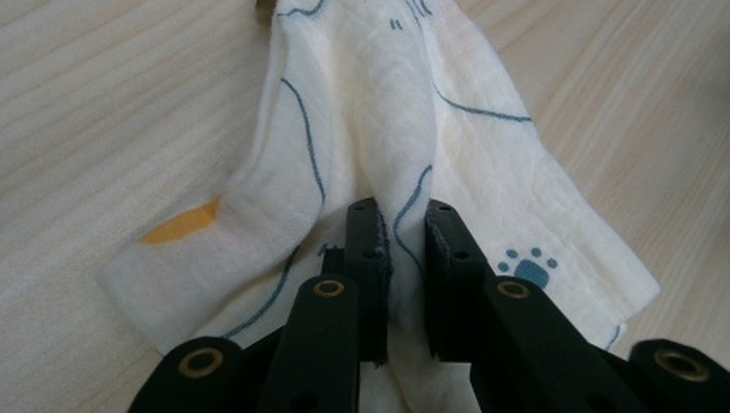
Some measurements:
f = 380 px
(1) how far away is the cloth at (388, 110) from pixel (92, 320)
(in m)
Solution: About 0.091 m apart.
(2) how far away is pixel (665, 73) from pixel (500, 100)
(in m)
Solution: About 0.123 m apart.
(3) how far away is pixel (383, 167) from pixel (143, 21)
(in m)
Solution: About 0.089 m apart.
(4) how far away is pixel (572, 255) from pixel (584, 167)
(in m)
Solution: About 0.064 m apart.
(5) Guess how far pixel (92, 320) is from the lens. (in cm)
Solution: It's roughly 9.3 cm from the lens.
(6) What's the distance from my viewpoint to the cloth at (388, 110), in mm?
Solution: It's about 96 mm away.
